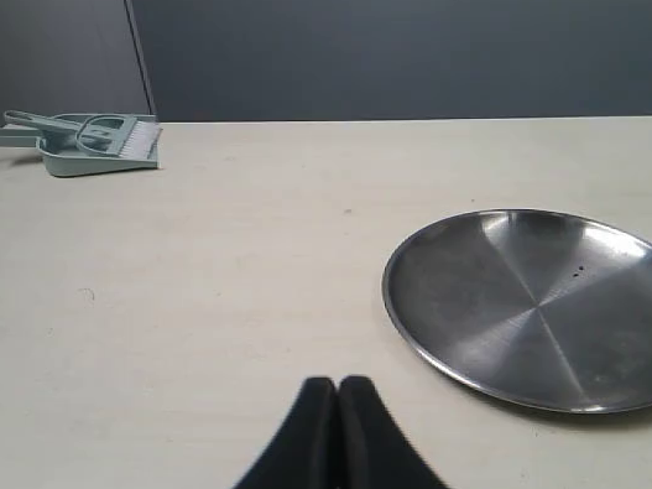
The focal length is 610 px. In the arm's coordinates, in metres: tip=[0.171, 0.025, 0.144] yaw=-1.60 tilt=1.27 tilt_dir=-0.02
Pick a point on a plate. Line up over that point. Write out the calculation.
Plate: at (549, 307)
Spot straight below the gripper: below the picture
Offset right in the picture: about 0.137 m
Offset up in the picture: about 0.216 m
Picture right, in the arm's axes = (cos(yaw), sin(yaw)) = (cos(-1.60), sin(-1.60)) = (-0.029, -1.000)
Picture up, in the arm's axes = (-sin(yaw), cos(yaw)) = (1.000, -0.029)
Move = offset right * picture right + offset up * picture up = 0.137 * (-0.029, -1.000) + 0.216 * (1.000, -0.029) = (0.212, -0.143) m
Target = tip + move = (0.171, 0.025) + (0.212, -0.143) = (0.383, -0.118) m
Length of the move = sqrt(0.212^2 + (-0.143)^2) = 0.256 m
Lined up before moving (within 0.02 m)? 0.256 >= 0.02, so no
